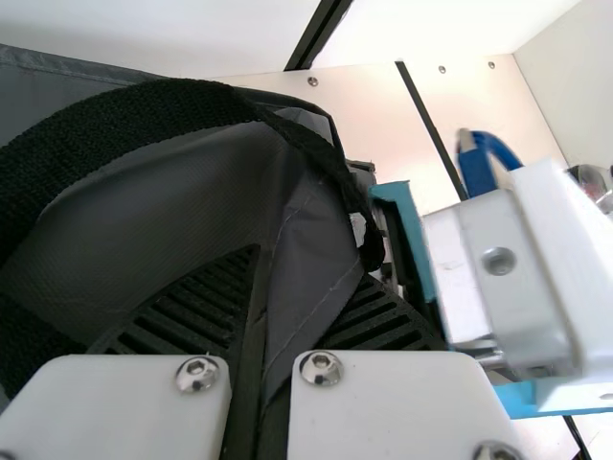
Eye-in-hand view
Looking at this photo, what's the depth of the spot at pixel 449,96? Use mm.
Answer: 600 mm.
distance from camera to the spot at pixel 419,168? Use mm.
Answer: 521 mm.
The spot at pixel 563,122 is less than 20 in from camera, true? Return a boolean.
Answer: False
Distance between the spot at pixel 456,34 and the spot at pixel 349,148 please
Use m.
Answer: 0.273 m.
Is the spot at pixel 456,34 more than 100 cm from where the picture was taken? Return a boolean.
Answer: False
